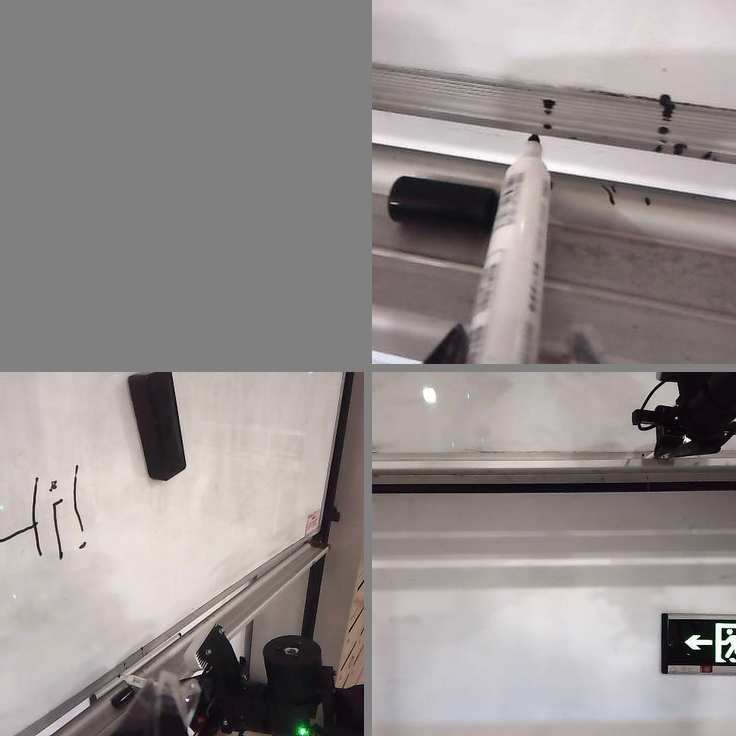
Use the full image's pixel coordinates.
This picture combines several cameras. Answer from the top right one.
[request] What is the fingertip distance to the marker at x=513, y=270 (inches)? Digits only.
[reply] 0.6
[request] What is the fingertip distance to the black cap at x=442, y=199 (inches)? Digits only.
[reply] 2.5
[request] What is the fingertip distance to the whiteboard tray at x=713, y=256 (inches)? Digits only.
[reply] 2.8
